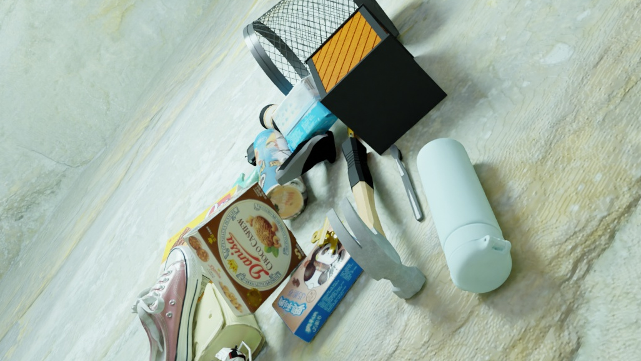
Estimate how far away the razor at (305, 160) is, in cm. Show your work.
Edge pixels: (276, 172), (335, 146)
Real size parallel to the image plane ≈ 11.0 cm
Apparent size = √((335 - 276)² + (172 - 146)²) = 64 px
Focal length ≈ 570 px
Distance = focal length · real size / apparent size = 570 · 11.0 / 64 = 98.0 cm
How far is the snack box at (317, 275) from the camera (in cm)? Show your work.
Edge pixels: (343, 247), (286, 325)
Real size parallel to the image plane ≈ 13.5 cm
Apparent size = √((343 - 286)² + (325 - 247)²) = 97 px
Distance = focal length · real size / apparent size = 570 · 13.5 / 97 = 79.3 cm
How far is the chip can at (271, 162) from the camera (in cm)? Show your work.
Edge pixels: (259, 133), (295, 217)
Real size parallel to the image plane ≈ 17.0 cm
Apparent size = √((295 - 259)² + (217 - 133)²) = 91 px
Distance = focal length · real size / apparent size = 570 · 17.0 / 91 = 106.5 cm
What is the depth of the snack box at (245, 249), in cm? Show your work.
Edge pixels: (218, 210), (276, 289)
Real size parallel to the image plane ≈ 14.5 cm
Apparent size = √((276 - 218)² + (289 - 210)²) = 98 px
Distance = focal length · real size / apparent size = 570 · 14.5 / 98 = 84.3 cm
